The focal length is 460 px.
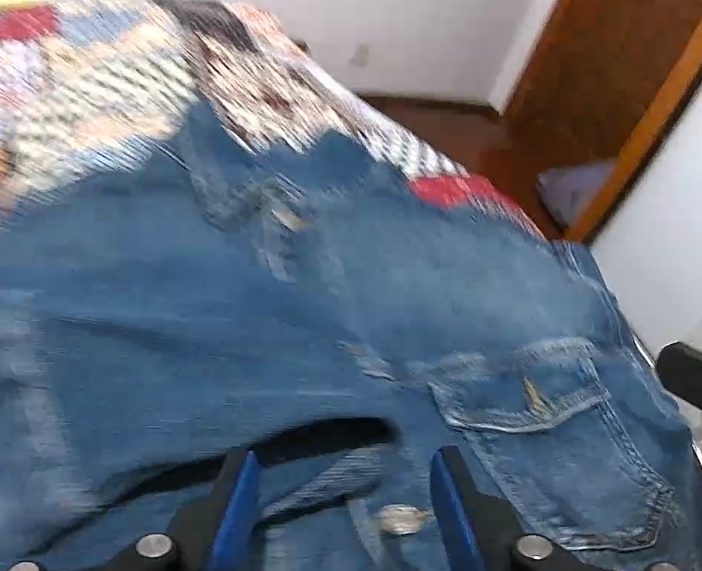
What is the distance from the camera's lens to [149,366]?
196 millimetres

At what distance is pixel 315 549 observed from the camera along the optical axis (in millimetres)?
163

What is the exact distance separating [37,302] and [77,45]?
0.437 meters

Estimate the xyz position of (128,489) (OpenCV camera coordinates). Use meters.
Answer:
(-0.092, 0.081, 0.159)

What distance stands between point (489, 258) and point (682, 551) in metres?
0.254

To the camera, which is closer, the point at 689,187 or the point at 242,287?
the point at 242,287

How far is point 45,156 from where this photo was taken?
0.321 meters

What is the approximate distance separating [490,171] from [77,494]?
1815 mm

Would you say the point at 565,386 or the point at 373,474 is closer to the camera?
the point at 373,474

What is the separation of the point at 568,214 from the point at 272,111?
1.291 meters

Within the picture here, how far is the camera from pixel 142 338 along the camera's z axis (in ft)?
0.673

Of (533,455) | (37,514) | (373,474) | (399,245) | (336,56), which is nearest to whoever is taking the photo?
(37,514)

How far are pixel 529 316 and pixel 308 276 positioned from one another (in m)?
0.161

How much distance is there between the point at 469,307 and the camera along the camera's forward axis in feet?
1.003

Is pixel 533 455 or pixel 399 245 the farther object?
pixel 399 245

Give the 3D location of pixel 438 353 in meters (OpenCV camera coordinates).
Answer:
(0.053, 0.040, 0.272)

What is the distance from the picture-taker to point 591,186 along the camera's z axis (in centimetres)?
143.1

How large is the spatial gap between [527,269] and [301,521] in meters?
0.275

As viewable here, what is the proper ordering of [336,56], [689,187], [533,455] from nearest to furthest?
[533,455], [689,187], [336,56]

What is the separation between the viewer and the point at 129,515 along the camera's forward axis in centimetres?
15.3

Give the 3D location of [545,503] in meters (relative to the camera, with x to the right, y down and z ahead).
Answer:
(0.101, 0.109, 0.201)

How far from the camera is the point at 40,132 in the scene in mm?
334

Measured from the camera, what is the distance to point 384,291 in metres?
0.293
